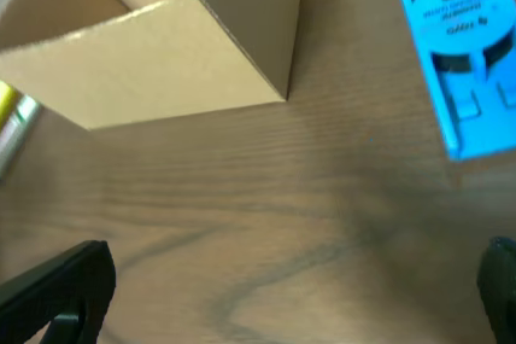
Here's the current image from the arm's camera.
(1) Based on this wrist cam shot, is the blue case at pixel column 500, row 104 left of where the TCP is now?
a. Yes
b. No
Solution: b
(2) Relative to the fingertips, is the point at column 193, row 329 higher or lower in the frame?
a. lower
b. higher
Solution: a
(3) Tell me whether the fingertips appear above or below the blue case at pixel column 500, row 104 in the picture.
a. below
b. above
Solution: a
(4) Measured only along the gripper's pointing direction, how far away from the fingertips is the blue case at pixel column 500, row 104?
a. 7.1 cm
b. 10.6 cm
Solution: b
